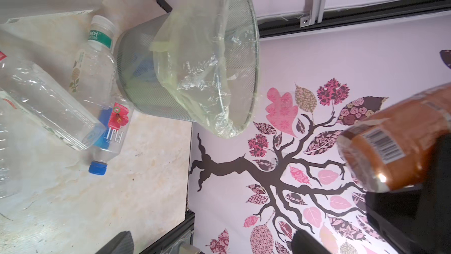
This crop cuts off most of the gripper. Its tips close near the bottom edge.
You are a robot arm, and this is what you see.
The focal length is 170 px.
Prompt: tcp to the bottle near column 19, row 81 along the approach axis, how far
Response: 21.7 centimetres

Prompt: Lateral offset, tool tip to the bottle near column 19, row 81?
Response: Left: 29.5 centimetres

Prompt: I'd like to know the vertical offset, gripper frame, from my fingers' line to the bottle near column 19, row 81.
Response: Up: 5.1 centimetres

